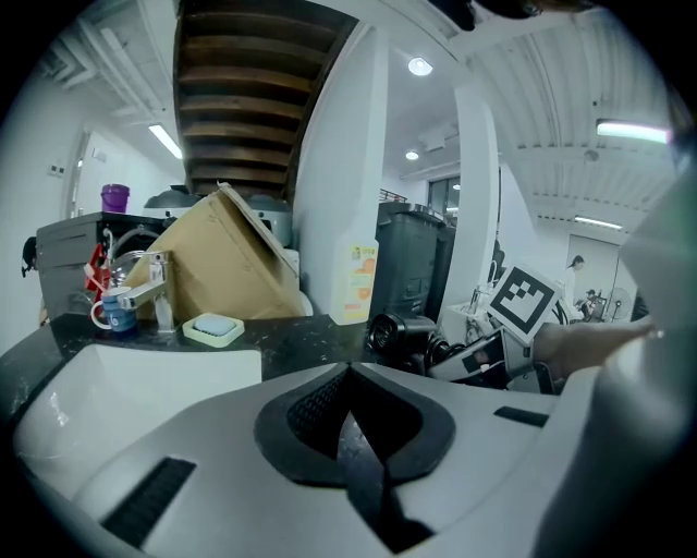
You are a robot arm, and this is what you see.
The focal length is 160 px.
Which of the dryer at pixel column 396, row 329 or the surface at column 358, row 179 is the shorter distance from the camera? the dryer at pixel column 396, row 329
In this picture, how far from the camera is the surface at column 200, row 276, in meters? 0.289 m
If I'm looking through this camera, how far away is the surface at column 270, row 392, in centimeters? 6.6 cm
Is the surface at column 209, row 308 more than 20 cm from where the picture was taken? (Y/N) Y
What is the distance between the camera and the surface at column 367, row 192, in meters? 0.666 m
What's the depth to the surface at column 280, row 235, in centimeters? 129.1 cm
